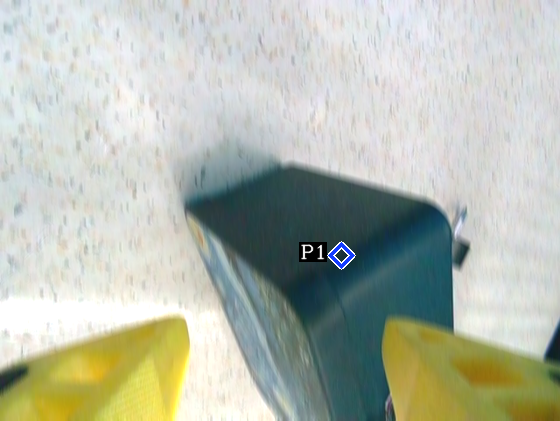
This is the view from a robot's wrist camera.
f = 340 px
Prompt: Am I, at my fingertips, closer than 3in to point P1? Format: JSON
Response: {"answer": true}

